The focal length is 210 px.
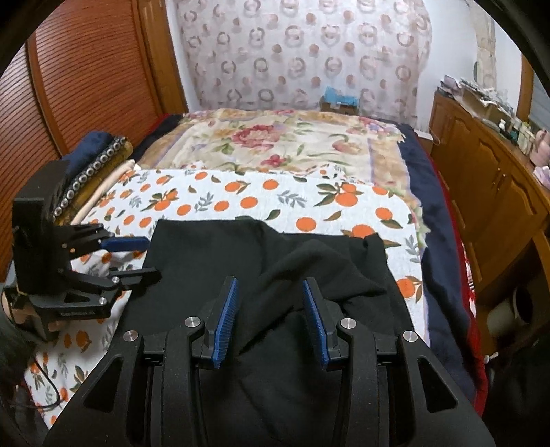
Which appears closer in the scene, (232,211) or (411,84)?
(232,211)

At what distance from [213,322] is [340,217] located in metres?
0.184

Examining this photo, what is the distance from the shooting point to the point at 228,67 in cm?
155.0

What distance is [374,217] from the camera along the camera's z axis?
21.8cm

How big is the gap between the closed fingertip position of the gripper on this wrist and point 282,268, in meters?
0.027

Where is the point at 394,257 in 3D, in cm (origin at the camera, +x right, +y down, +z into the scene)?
(12.5, 2.8, 18.3)

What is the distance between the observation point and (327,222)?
0.222 metres

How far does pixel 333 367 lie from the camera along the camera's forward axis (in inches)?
2.47

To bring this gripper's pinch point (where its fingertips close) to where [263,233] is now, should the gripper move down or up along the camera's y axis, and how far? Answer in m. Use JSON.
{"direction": "up", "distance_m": 0.032}

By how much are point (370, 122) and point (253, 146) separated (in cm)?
70.2

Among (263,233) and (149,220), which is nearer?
(263,233)

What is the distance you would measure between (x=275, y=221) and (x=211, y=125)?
3.736 ft

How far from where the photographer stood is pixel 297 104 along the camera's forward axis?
67.04 inches

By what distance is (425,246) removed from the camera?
1.544ft

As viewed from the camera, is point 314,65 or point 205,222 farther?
point 314,65

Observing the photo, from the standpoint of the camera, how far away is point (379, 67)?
3.916ft

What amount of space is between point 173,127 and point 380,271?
4.423 ft

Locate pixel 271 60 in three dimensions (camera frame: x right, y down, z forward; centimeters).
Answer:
(2.4, -146.7, 143.2)

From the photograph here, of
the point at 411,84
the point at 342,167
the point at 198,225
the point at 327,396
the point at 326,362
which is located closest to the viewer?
the point at 326,362

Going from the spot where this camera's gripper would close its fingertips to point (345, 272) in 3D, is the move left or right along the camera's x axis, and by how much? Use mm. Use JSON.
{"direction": "right", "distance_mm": 55}

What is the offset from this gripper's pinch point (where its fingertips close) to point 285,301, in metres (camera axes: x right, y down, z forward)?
(0.011, 0.017, 0.018)

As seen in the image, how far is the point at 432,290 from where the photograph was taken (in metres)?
0.391

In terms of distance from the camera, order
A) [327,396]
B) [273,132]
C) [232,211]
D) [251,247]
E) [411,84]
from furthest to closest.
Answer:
[411,84] → [273,132] → [232,211] → [251,247] → [327,396]

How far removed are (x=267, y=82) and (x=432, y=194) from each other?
167.5cm

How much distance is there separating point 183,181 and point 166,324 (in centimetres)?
22.8

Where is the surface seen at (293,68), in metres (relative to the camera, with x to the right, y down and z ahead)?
(0.217, -1.379, 1.454)

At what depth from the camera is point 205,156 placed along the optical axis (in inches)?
35.34
